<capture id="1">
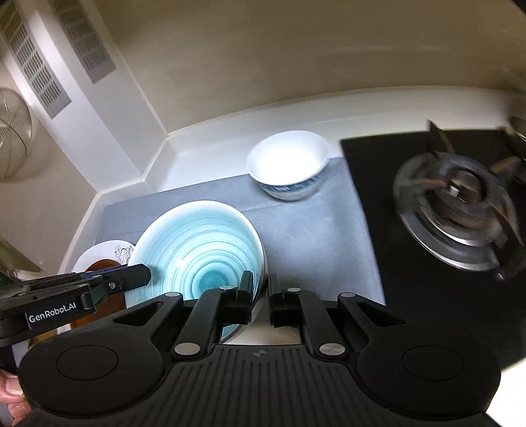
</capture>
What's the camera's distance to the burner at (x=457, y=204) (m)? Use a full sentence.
The burner at (x=457, y=204) appears at a camera distance of 0.225 m.
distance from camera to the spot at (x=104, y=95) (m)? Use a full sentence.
The z-distance from the camera to the spot at (x=104, y=95) is 0.340 m.
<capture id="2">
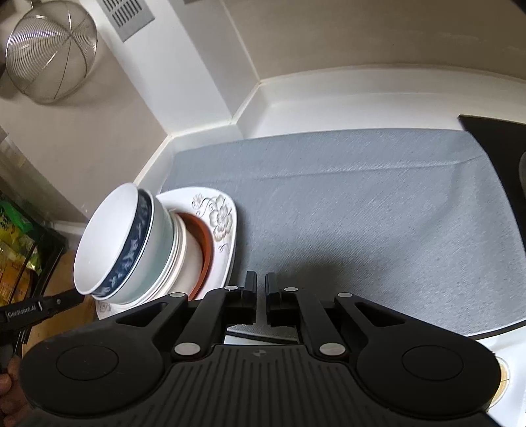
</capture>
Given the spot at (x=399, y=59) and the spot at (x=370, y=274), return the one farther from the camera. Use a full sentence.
In terms of distance to the camera, between the spot at (x=399, y=59) and the spot at (x=370, y=274) the larger belongs to the spot at (x=399, y=59).
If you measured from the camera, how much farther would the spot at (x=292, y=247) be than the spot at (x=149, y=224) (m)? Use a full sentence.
In this image, the spot at (x=292, y=247) is behind the spot at (x=149, y=224) by roughly 0.090 m.
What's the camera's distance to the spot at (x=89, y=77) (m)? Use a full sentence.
From the look of it, the spot at (x=89, y=77) is 0.269 m from the camera.
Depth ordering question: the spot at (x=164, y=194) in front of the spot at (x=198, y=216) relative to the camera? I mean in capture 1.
nope
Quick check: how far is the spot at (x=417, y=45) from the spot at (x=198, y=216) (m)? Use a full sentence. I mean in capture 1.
The estimated distance from the spot at (x=198, y=216) to the spot at (x=417, y=45) is 0.501 m.
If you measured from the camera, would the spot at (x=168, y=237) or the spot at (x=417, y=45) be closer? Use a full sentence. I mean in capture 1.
Between the spot at (x=168, y=237) and the spot at (x=417, y=45), the one that comes first in depth is the spot at (x=168, y=237).
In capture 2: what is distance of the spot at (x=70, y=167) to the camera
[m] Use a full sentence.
Looking through the camera, the spot at (x=70, y=167) is about 0.271 m away.
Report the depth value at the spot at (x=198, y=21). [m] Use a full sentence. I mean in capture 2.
In camera coordinates, the spot at (x=198, y=21) has a depth of 0.275 m.
